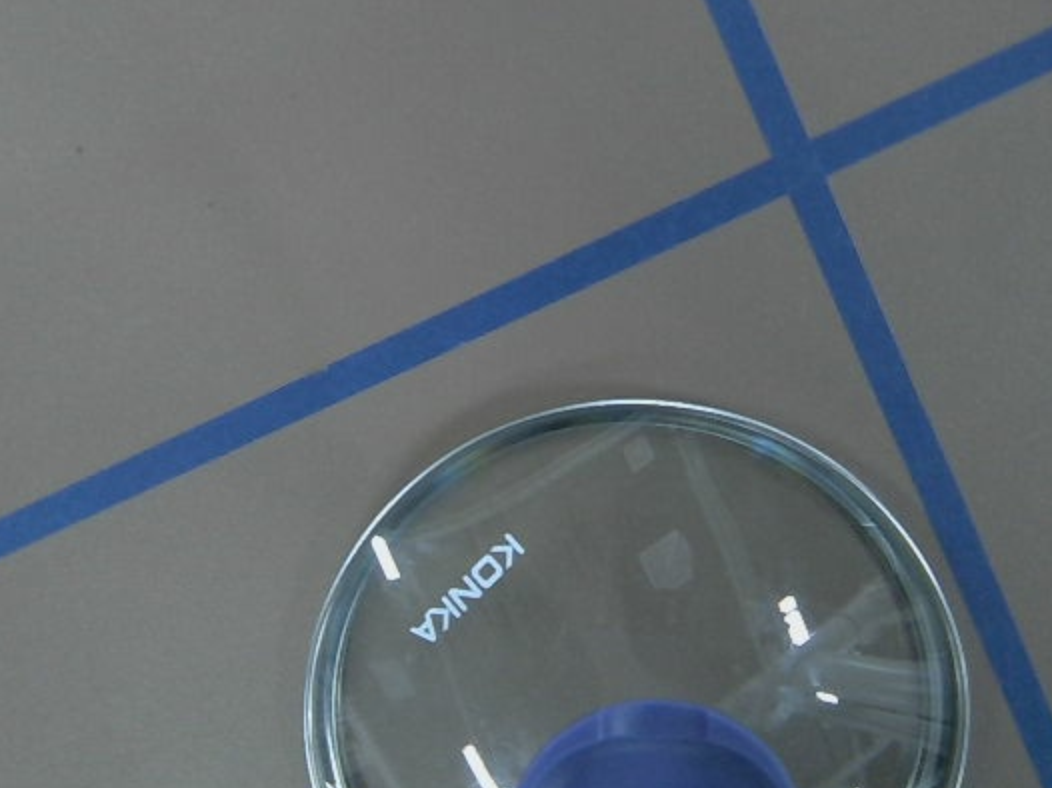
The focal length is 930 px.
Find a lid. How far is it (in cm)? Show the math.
Pixel: (631, 603)
Opposite edges: (327, 606), (945, 606)
Size in pixels = 945 − 327 = 618 px
Physical size ≈ 16.7 cm
Distance = focal length × physical size ÷ size in pixels = 930 × 16.7 ÷ 618 = 25.1 cm
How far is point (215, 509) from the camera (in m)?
0.255
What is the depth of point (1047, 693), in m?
0.252
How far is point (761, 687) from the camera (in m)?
0.255
